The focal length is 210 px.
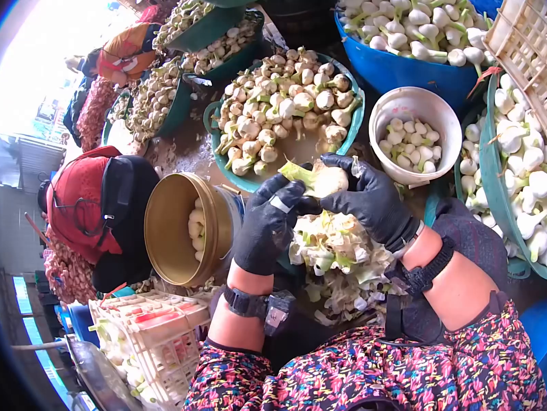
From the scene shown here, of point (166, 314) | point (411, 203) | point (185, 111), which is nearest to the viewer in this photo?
point (166, 314)

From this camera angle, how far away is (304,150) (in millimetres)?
649

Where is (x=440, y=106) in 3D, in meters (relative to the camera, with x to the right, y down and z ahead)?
(0.436, -0.269, 0.382)

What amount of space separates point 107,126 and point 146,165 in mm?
1079

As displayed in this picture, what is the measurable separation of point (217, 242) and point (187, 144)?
76.7 cm

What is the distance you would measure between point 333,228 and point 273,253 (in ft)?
1.01

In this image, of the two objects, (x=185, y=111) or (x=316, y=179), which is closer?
(x=316, y=179)

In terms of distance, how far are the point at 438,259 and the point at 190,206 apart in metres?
0.70

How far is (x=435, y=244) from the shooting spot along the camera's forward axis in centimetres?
18.6

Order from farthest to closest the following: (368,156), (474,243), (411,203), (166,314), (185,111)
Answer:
(185,111), (368,156), (411,203), (166,314), (474,243)

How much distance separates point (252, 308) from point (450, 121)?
64.3 cm

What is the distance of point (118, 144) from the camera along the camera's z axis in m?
0.98

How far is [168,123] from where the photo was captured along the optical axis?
1126 mm

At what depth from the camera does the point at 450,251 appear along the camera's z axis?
0.18 m

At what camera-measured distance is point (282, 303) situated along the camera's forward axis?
0.26 metres

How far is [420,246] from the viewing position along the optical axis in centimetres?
19.2

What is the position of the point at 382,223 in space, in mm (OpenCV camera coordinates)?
(120, 21, 211)

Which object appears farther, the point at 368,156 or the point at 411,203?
the point at 368,156

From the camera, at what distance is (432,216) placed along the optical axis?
48.2 centimetres

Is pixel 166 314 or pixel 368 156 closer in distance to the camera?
pixel 166 314

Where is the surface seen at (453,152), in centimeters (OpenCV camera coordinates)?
(46.5, -14.2, 38.9)

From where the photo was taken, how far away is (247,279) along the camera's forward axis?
0.889ft

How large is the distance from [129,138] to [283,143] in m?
1.00
